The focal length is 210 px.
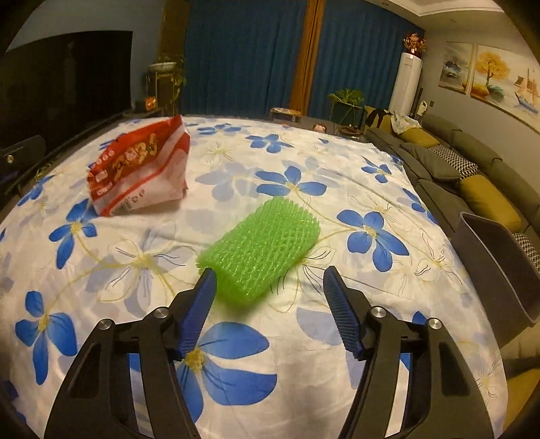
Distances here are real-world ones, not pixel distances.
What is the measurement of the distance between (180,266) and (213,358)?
0.275ft

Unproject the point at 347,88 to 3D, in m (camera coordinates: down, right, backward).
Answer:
(-2.000, 1.187, -2.522)

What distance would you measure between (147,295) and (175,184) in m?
0.120

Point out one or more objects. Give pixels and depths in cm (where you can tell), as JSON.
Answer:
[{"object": "green foam net", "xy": [263, 246]}, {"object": "long grey sofa", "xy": [511, 175]}, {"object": "grey bin", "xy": [500, 264]}, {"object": "bag", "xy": [141, 169], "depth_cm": 20.6}]

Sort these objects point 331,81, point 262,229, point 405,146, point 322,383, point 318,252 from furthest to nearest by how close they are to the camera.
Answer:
point 331,81 > point 405,146 > point 318,252 > point 262,229 > point 322,383

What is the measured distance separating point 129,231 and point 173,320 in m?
0.159

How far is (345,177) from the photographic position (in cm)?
34.2

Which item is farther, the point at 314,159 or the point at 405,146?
the point at 405,146

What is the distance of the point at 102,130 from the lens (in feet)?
3.791

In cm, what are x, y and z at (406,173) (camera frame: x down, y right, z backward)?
(-38.6, 111.2, -138.7)

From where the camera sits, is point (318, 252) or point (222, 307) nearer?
point (222, 307)

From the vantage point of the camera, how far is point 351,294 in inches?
3.34

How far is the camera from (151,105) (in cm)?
158.2

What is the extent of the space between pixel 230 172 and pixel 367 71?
10.944ft

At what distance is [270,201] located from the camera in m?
0.213

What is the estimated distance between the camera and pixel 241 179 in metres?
0.284

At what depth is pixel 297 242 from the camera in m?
0.179

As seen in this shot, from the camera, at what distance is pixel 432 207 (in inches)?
41.05
